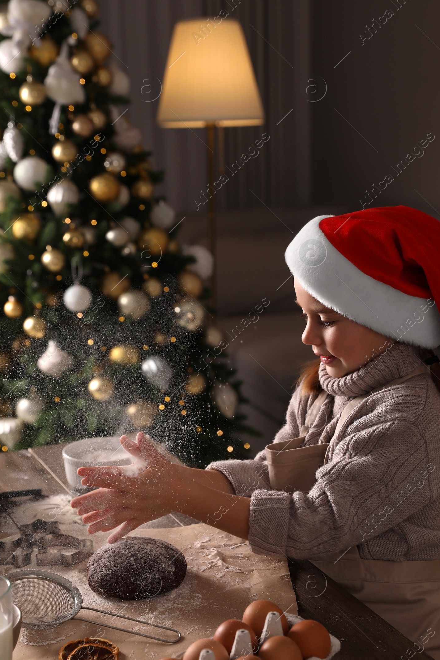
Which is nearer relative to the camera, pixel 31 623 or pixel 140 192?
pixel 31 623

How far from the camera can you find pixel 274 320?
3.28m

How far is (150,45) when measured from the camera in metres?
3.11

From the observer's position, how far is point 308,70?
351 centimetres

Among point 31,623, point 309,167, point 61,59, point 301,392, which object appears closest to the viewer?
point 31,623

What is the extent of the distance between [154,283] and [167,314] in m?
0.33

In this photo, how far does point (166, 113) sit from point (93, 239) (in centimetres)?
67

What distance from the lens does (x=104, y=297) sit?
2.05 m

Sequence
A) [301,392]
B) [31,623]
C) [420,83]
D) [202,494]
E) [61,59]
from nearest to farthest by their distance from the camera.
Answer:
[31,623]
[202,494]
[301,392]
[61,59]
[420,83]

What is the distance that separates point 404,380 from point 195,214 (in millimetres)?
2404

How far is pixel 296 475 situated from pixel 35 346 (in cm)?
136

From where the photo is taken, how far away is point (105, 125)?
200 cm

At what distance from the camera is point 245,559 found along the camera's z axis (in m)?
0.84

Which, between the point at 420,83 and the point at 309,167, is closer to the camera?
the point at 420,83

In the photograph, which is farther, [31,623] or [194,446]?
[194,446]

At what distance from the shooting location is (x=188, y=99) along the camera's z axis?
7.55 feet

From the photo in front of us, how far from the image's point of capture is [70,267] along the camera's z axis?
2013 mm

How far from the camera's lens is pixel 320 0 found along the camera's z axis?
3.36 meters

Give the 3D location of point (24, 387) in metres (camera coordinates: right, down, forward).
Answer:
(-0.65, 0.19, 2.17)

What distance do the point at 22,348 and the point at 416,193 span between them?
6.07ft

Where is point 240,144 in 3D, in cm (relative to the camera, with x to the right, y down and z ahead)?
(11, -99, 346)

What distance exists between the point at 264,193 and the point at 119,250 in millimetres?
1761

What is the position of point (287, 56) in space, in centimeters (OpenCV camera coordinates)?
(36, -147, 347)
